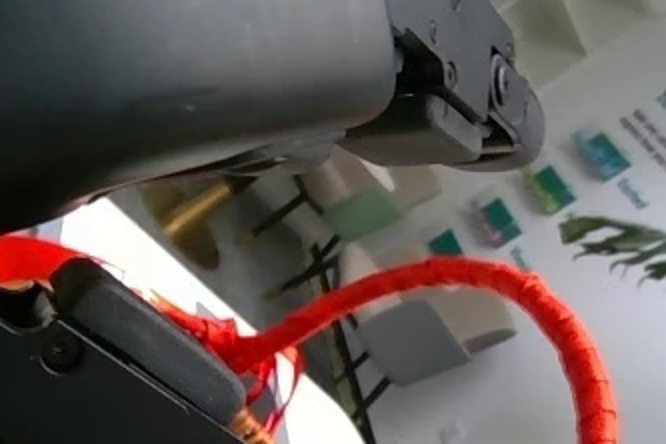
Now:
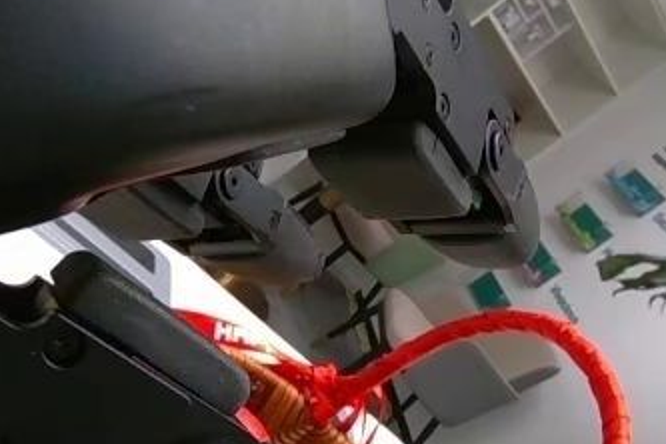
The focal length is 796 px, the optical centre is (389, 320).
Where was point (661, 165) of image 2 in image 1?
[627, 129]
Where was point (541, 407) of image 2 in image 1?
[495, 370]
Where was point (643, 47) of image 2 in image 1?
[617, 7]
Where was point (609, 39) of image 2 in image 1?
out of view
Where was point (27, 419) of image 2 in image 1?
on the gripper
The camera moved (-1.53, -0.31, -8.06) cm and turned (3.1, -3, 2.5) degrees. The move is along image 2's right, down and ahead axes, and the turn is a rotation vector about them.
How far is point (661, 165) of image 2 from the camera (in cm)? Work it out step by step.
Match in image 1: (627, 129)
Lens distortion: small
Without the rotation = (627, 129) rotated by (-3.1, 3, -2.5) degrees = (662, 160)
Disparity in y = 160 − 165 = -5 px, too small to triangulate
Depth ≈ 366.6 cm
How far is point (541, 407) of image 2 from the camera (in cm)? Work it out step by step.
Match in image 1: (495, 370)
Lens distortion: small
Without the rotation = (495, 370) rotated by (-3.1, 3, -2.5) degrees = (541, 408)
Disparity in y = 408 − 407 = 1 px, too small to triangulate
Depth ≈ 333.8 cm
